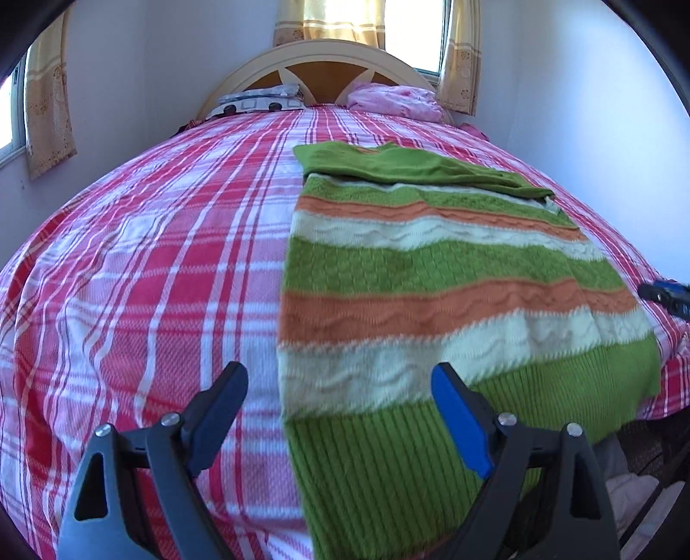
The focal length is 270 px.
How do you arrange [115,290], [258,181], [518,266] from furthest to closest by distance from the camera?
[258,181], [518,266], [115,290]

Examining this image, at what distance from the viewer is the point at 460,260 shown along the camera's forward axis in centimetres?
18.6

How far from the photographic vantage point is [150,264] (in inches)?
6.97

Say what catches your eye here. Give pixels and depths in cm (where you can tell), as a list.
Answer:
- headboard [328, 60]
- bed [151, 259]: 18.2 cm
- patterned pillow [263, 101]: 120.1 cm

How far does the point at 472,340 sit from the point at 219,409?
139mm

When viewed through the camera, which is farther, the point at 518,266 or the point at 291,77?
the point at 291,77

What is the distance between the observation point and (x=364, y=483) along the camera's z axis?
0.096 metres

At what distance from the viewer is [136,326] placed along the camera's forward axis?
0.138 metres

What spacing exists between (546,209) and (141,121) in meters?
2.280

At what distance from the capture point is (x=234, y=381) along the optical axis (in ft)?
0.309

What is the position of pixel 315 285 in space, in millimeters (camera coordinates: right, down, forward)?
(-14, -5, 164)

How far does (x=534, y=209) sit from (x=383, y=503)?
1.252 ft

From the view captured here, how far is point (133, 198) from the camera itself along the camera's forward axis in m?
0.293

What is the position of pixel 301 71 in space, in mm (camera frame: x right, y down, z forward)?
(-245, -1502, 1300)

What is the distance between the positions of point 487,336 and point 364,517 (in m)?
0.123

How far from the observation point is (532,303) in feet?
0.518

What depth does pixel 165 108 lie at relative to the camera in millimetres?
1304

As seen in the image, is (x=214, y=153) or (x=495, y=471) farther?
(x=214, y=153)
